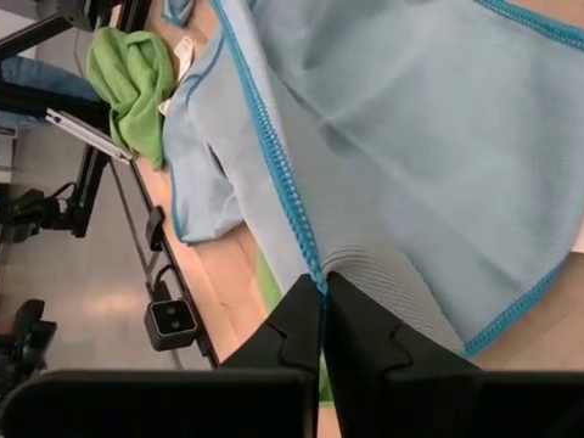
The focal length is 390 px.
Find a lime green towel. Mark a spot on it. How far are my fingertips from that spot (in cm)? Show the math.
Where the fingertips would meet: pixel (317, 288), depth ≈ 10.9 cm
Lime green towel: pixel (129, 72), depth ≈ 55.4 cm
Ahead = object depth - fingertip depth = 55.4 - 10.9 = 44.5 cm
Right of the fingertips ≈ -22.2 cm
Down from the fingertips ≈ -23.0 cm
Total distance = sqrt(ahead^2 + right^2 + down^2) = sqrt(44.5^2 + (-22.2)^2 + (-23.0)^2) = 54.8 cm
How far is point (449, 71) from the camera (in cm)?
21.0
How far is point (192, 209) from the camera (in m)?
0.434
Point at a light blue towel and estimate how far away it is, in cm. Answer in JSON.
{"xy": [405, 139], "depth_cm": 23.5}
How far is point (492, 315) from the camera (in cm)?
19.2
